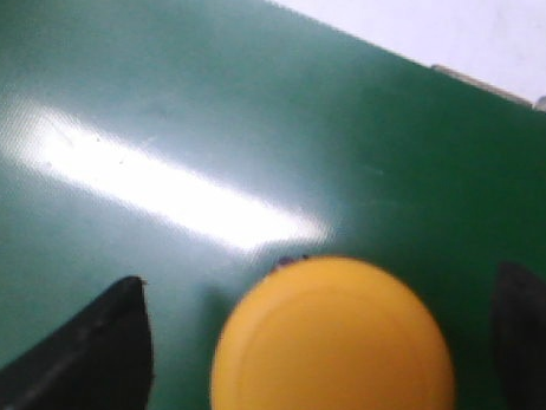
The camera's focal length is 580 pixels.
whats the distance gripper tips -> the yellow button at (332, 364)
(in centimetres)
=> 1.0 cm
